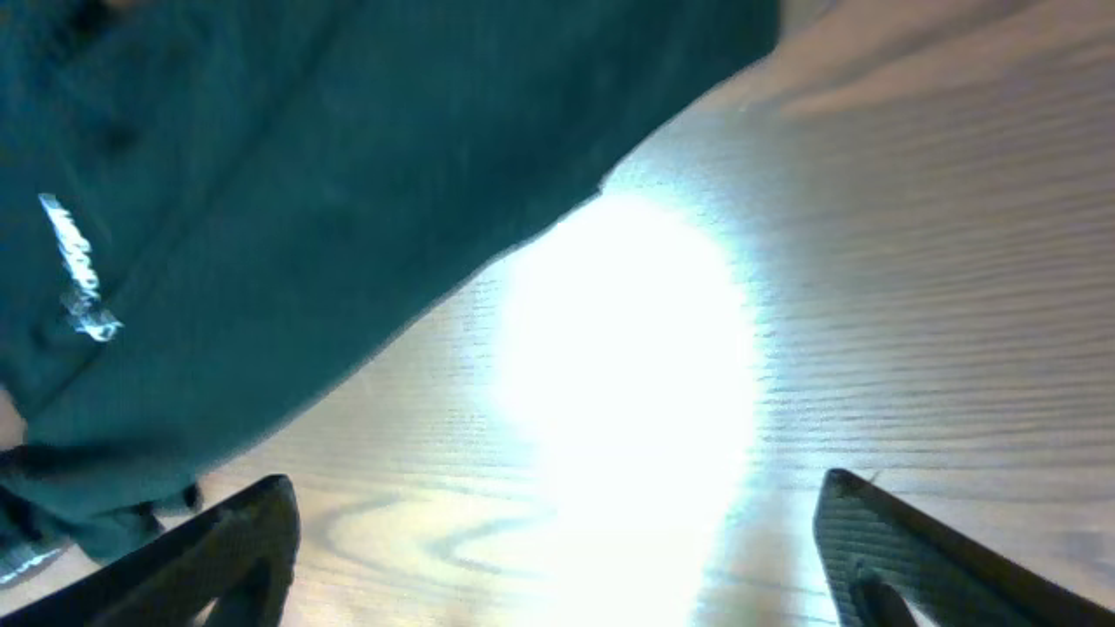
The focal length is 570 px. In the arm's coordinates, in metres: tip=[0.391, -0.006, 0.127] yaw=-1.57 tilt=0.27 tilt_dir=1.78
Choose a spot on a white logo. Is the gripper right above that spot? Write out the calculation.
White logo: at (94, 323)
Where the gripper would land: (650, 238)
Error right in the image ≈ -0.290 m
Error up in the image ≈ -0.072 m
Image right, in the arm's axes = (cos(yaw), sin(yaw)) = (cos(-1.57), sin(-1.57)) = (0.001, -1.000)
Image up, in the arm's axes = (-sin(yaw), cos(yaw)) = (1.000, 0.001)
Move = error right * image right + error up * image up = -0.290 * (0.001, -1.000) + (-0.072) * (1.000, 0.001) = (-0.072, 0.290) m
Target = tip + move = (0.391, -0.006) + (-0.072, 0.290) = (0.319, 0.284) m
Distance to move = sqrt((-0.072)^2 + 0.290^2) = 0.299 m
Lined up (within 0.02 m)? 0.299 >= 0.02, so no
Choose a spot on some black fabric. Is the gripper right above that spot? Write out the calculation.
Black fabric: at (297, 154)
Where the gripper would land: (650, 238)
Error right in the image ≈ -0.141 m
Error up in the image ≈ 0.026 m
Image right, in the arm's axes = (cos(yaw), sin(yaw)) = (cos(-1.57), sin(-1.57)) = (0.001, -1.000)
Image up, in the arm's axes = (-sin(yaw), cos(yaw)) = (1.000, 0.001)
Move = error right * image right + error up * image up = -0.141 * (0.001, -1.000) + 0.026 * (1.000, 0.001) = (0.026, 0.141) m
Target = tip + move = (0.391, -0.006) + (0.026, 0.141) = (0.417, 0.135) m
Distance to move = sqrt(0.026^2 + 0.141^2) = 0.143 m
Lined up (within 0.02 m)? 0.143 >= 0.02, so no
